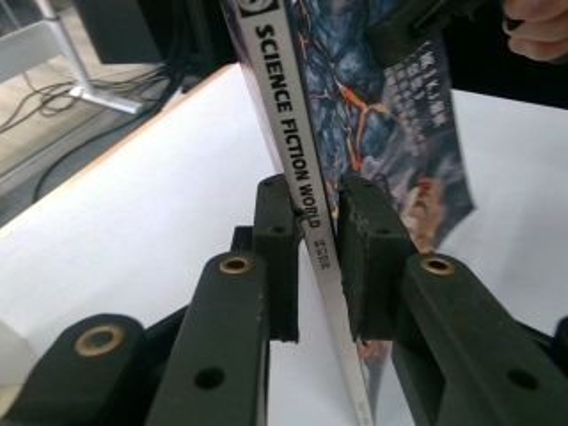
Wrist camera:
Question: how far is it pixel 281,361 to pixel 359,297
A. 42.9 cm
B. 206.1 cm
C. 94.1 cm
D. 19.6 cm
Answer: D

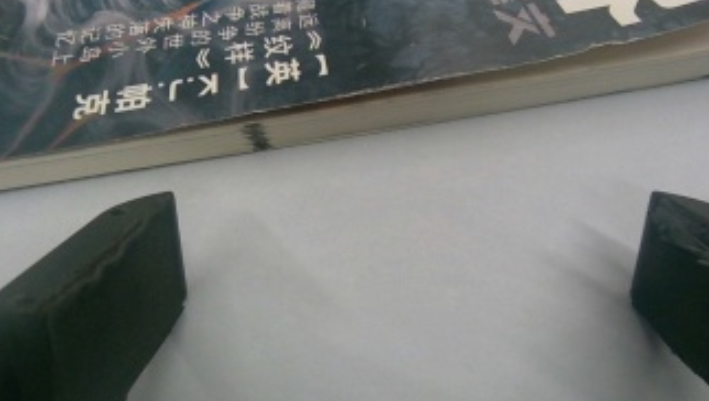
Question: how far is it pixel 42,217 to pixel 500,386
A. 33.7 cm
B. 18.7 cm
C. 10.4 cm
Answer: C

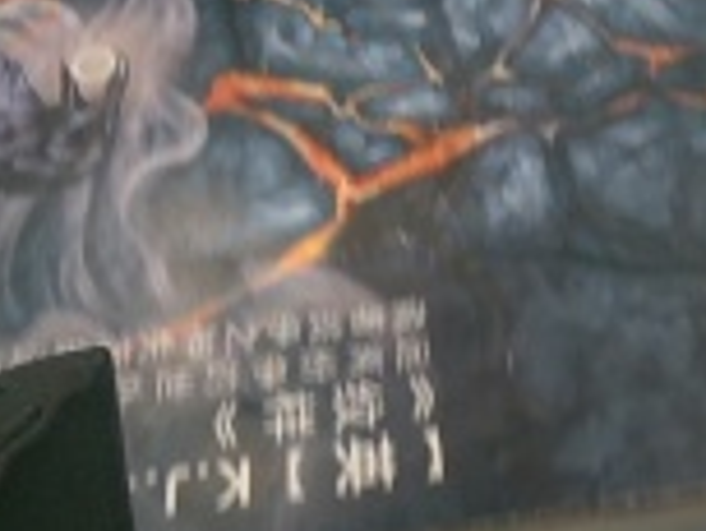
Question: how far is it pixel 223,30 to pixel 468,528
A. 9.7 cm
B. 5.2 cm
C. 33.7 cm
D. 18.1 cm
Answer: A

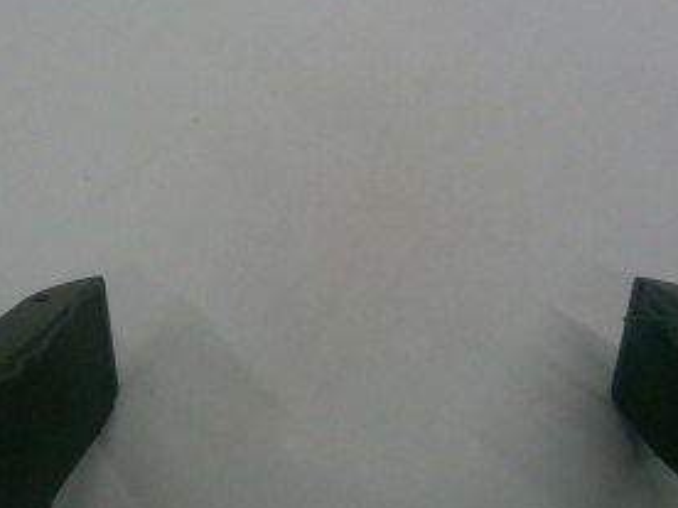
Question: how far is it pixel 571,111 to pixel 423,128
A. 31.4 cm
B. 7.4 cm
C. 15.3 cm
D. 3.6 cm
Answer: D

